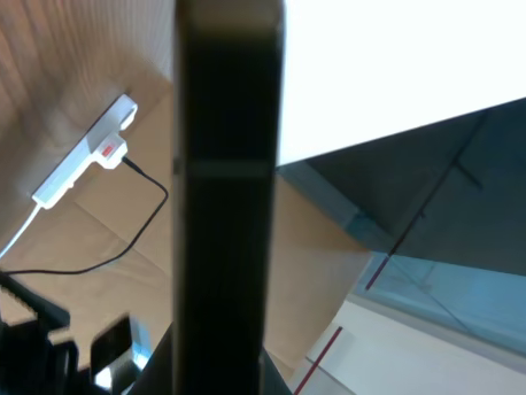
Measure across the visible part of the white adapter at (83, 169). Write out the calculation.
Real size ≈ 20.6 cm
Endpoints: (50, 207), (137, 108)
Size in pixels = sqrt((137 - 50)^2 + (207 - 108)^2) = 132 px
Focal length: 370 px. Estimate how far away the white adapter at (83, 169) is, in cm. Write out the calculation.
Depth = focal length * real size / size in pixels = 370 * 20.6 / 132 = 57.7 cm
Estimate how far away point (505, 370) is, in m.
1.978
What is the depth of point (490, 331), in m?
2.238
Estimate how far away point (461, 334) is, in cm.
235.0
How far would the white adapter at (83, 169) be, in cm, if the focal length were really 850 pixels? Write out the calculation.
Depth = focal length * real size / size in pixels = 850 * 20.6 / 132 = 132.7 cm
